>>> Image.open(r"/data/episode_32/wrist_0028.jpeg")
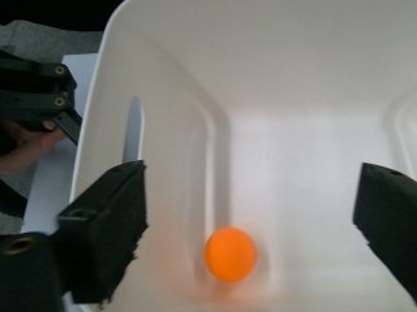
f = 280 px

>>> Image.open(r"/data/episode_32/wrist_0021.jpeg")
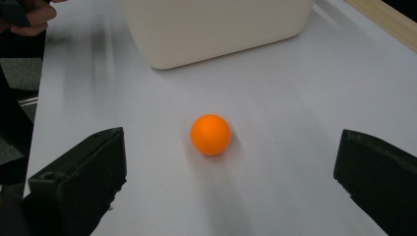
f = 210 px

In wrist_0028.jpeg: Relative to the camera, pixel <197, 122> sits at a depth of 0.277 m.
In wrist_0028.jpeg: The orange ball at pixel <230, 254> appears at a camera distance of 0.213 m.
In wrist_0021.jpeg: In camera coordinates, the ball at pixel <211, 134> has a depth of 0.196 m.
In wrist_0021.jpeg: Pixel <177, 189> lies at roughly 0.205 m from the camera.
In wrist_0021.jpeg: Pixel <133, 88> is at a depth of 0.283 m.
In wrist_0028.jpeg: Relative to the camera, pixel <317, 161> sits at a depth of 0.270 m.
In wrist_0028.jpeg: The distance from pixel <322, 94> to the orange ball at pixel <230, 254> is 0.167 m.
